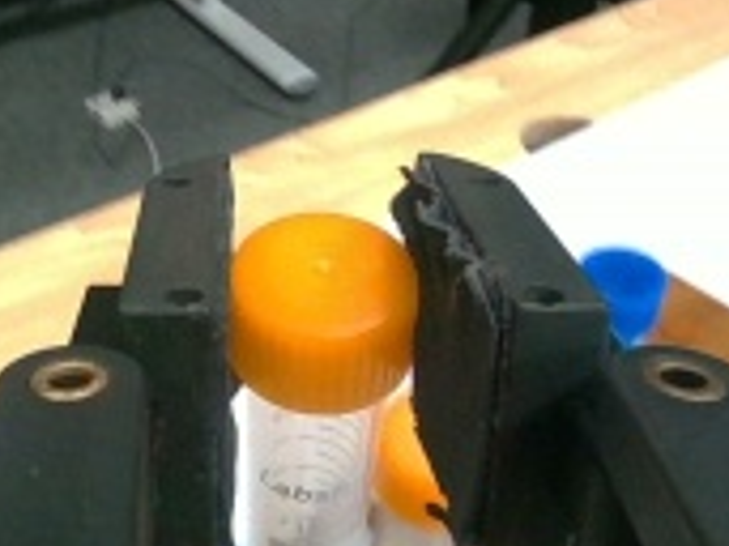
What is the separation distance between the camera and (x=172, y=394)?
7.6cm

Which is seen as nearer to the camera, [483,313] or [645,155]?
[483,313]

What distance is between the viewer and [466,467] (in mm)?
84

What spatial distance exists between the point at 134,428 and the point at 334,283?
0.029 meters

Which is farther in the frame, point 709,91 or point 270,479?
point 709,91

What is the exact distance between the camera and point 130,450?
0.062 meters

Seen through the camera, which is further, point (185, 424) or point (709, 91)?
point (709, 91)

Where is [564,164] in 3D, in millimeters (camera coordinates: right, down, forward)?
(88, -50, 430)

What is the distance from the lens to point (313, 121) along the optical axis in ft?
5.114

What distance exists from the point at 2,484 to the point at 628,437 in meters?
0.044

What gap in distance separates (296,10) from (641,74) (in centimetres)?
144.1

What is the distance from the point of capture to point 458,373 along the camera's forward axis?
8.5cm

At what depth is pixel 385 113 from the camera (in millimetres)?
486

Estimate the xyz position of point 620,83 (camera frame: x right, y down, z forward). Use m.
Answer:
(0.138, -0.105, 0.526)

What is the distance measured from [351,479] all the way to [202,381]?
1.19 inches

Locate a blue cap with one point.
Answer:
[624,287]

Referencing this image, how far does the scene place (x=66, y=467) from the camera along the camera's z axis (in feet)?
0.196

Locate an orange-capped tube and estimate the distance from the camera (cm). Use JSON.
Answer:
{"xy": [304, 522], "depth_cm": 10.3}

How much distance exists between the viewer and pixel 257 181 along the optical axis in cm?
43.3
